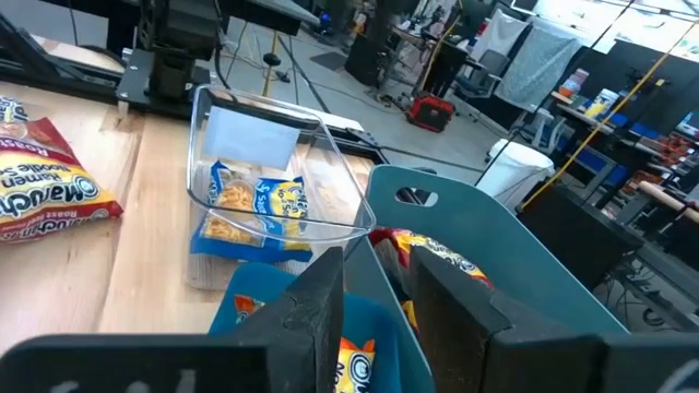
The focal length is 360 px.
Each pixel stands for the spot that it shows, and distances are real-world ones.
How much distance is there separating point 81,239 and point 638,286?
103.86 inches

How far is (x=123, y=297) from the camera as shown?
0.27 m

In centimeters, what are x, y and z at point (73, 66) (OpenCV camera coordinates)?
(-38.3, -18.5, 48.7)

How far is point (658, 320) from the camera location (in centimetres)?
212.0

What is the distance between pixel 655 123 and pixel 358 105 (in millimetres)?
2390

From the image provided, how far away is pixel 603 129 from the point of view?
2.19 m

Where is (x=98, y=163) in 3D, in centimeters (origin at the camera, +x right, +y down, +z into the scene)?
(-27.1, -3.8, 38.0)

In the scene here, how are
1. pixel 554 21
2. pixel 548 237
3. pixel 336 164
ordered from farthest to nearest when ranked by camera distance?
pixel 554 21 → pixel 548 237 → pixel 336 164

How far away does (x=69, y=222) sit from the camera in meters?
0.29

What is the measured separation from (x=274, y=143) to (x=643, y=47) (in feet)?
9.12

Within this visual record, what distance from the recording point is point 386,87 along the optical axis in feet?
13.48

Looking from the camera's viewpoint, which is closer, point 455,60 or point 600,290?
point 600,290

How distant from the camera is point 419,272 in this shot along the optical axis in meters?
0.09

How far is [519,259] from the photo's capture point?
15.17 inches

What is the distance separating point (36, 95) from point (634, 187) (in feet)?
9.75

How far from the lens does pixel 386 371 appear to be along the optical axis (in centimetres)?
25.1

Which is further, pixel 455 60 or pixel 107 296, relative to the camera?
pixel 455 60

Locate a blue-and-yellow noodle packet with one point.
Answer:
[251, 207]
